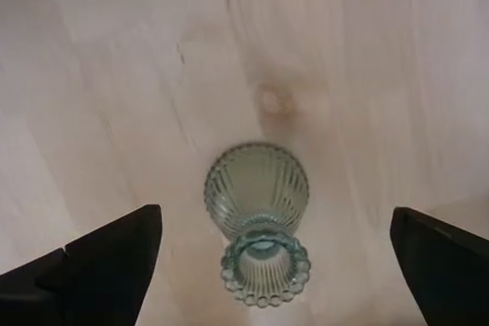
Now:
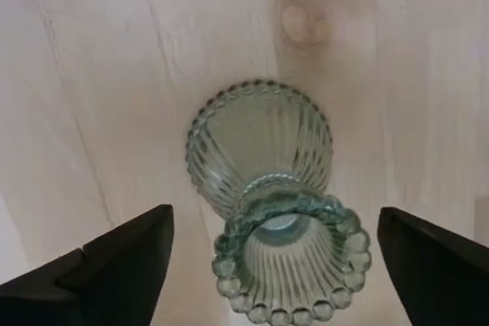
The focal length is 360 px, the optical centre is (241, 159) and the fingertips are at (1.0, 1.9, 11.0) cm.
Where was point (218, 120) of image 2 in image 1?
[224, 173]
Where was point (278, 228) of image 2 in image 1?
[262, 248]
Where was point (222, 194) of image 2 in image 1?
[227, 222]
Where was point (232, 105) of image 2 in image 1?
[232, 163]
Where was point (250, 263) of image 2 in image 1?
[243, 270]
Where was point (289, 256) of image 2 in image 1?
[270, 265]
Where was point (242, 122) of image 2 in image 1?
[239, 176]
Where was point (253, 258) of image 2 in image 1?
[246, 267]
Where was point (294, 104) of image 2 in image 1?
[275, 158]
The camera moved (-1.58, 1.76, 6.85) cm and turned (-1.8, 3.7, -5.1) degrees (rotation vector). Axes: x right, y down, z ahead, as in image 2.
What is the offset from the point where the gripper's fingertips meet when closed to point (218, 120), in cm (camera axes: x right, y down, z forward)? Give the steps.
Same point in image 1: (224, 173)
Lens distortion: small
Corrected for the turn = (224, 173) rotated by (1.8, -3.7, 5.1) degrees = (200, 159)
Parallax in y = 159 − 120 = 39 px
Pixels from centre = 159 − 159 = 0 px
Depth = (focal length × move down − pixels from centre × move ahead) ÷ parallax = (360 × 1.76 − 0 × 6.85) ÷ 39 = (633.6 − 0) ÷ 39 = 633.6 ÷ 39 = 16.2 cm
Right of the camera = (x − centre x) × depth ÷ focal length = (218 − 241) × 16.2 ÷ 360 = -1.0 cm
Down from the camera = (y − centre y) × depth ÷ focal length = (120 − 159) × 16.2 ÷ 360 = -1.8 cm
Offset = (right, down, depth) − fingertips = (-1.0, -1.8, 16.2) − (1.0, 1.9, 11.0) = (-2.0, -3.7, 5.2) cm
Between the fingers? no
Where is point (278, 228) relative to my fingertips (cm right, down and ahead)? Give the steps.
Same point in image 1: (262, 248)
Lens distortion: small
Corrected for the turn = (262, 248) rotated by (1.8, -3.7, 5.1) degrees = (231, 236)
Parallax in x = 231 − 278 = -47 px
Pixels from centre = 231 − 241 = -10 px
Depth = (focal length × move right − pixels from centre × move ahead) ÷ parallax = (360 × (-1.58) − (-10) × 6.85) ÷ (-47) = (-568.8 − (-68.5)) ÷ (-47) = -500.3 ÷ (-47) = 10.6 cm
Right of the camera = (x − centre x) × depth ÷ focal length = (278 − 241) × 10.6 ÷ 360 = 1.1 cm
Down from the camera = (y − centre y) × depth ÷ focal length = (228 − 159) × 10.6 ÷ 360 = 2.0 cm
Offset = (right, down, depth) − fingertips = (1.1, 2.0, 10.6) − (1.0, 1.9, 11.0) = (0.1, 0.1, -0.4) cm
Between the fingers? yes
